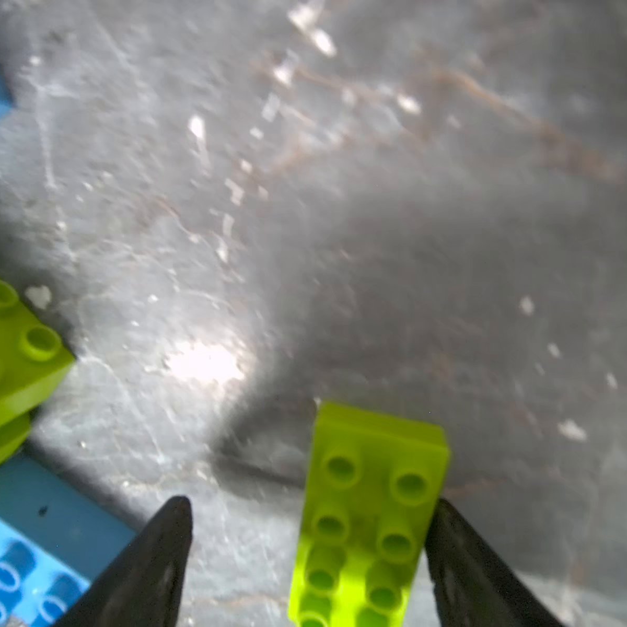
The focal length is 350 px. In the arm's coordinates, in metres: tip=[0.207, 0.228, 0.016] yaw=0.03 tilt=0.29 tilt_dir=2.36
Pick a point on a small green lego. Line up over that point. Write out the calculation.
Small green lego: at (372, 516)
Spot straight below the gripper: (306, 513)
Error right in the image ≈ 0.017 m
Error up in the image ≈ 0.007 m
Image right, in the arm's axes = (cos(yaw), sin(yaw)) = (cos(0.03), sin(0.03)) = (1.000, 0.030)
Image up, in the arm's axes = (-sin(yaw), cos(yaw)) = (-0.030, 1.000)
Move = error right * image right + error up * image up = 0.017 * (1.000, 0.030) + 0.007 * (-0.030, 1.000) = (0.017, 0.008) m
Goal = tip + move = (0.207, 0.228) + (0.017, 0.008) = (0.224, 0.236) m
Length of the move = sqrt(0.017^2 + 0.008^2) = 0.019 m
Lined up to begin with (within 0.02 m)? 0.019 < 0.02, so yes
